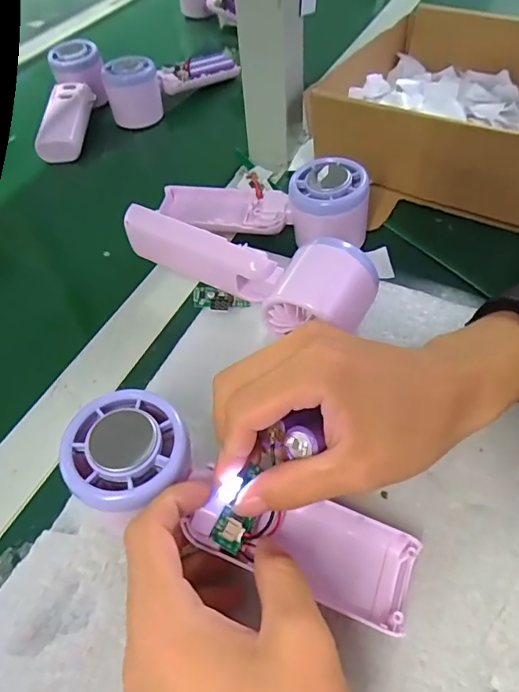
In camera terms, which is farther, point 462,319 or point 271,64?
point 271,64

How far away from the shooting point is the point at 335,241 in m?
0.288

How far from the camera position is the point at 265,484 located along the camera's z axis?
20.8 cm

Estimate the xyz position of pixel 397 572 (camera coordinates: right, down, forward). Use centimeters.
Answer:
(6.4, 10.5, 22.6)

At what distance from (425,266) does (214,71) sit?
361mm

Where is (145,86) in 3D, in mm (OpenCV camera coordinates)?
(-119, -271, 509)

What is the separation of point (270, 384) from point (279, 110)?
0.312m

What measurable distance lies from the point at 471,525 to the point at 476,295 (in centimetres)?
16.6

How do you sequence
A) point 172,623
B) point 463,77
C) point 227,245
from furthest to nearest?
point 463,77
point 227,245
point 172,623

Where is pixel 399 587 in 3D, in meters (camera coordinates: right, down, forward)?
(0.064, 0.110, 0.224)

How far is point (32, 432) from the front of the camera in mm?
294

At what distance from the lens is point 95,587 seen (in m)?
0.232

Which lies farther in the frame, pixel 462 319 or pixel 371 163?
pixel 371 163

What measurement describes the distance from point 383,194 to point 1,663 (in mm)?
402

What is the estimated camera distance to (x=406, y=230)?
0.390 meters

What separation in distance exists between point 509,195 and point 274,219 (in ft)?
0.565

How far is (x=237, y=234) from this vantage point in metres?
0.383

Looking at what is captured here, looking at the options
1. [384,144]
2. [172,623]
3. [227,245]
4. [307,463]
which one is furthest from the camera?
[384,144]

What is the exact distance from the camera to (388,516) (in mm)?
246

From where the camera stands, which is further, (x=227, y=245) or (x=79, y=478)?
(x=227, y=245)

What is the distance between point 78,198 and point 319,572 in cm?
65.6

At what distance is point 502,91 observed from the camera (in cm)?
46.2

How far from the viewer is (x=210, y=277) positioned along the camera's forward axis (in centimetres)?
32.1
